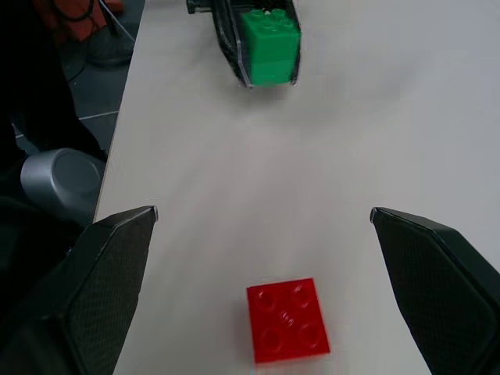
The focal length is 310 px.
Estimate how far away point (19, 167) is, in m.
0.353
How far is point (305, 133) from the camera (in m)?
0.234
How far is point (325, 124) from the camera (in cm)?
23.9
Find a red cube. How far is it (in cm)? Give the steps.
Pixel: (288, 319)
Endpoints: (250, 326), (322, 316)
Apparent size = √((322 - 250)² + (326 - 316)²) = 73 px
Physical size ≈ 3.0 cm
Depth = focal length × physical size / apparent size = 310 × 3.0 / 73 = 12.7 cm
